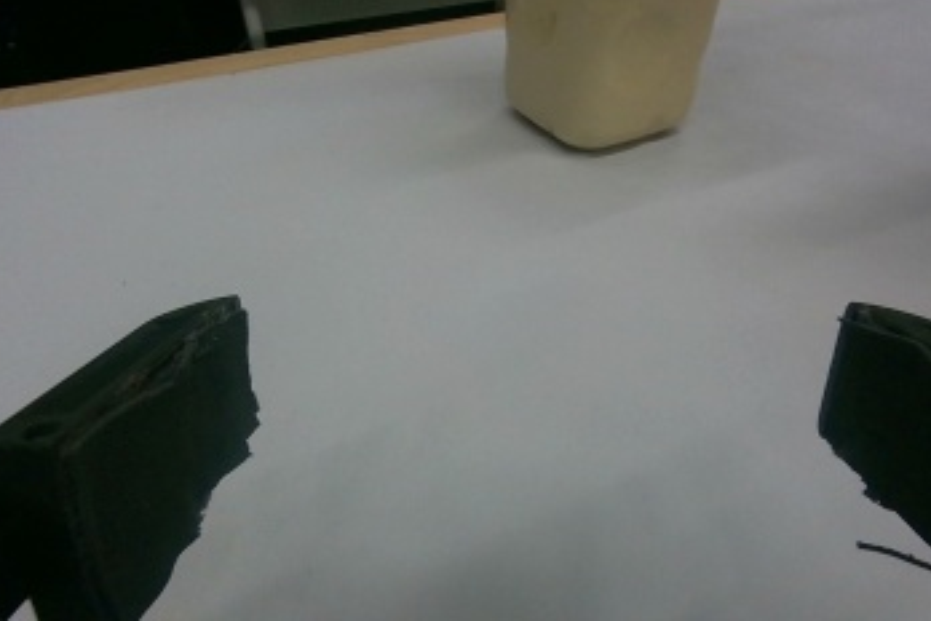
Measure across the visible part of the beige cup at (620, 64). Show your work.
Physical size ≈ 9.5 cm
Edges: (506, 64), (699, 64)
Size in pixels = 699 - 506 = 193 px
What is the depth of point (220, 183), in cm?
27.3
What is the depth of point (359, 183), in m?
0.274
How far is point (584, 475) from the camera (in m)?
0.161
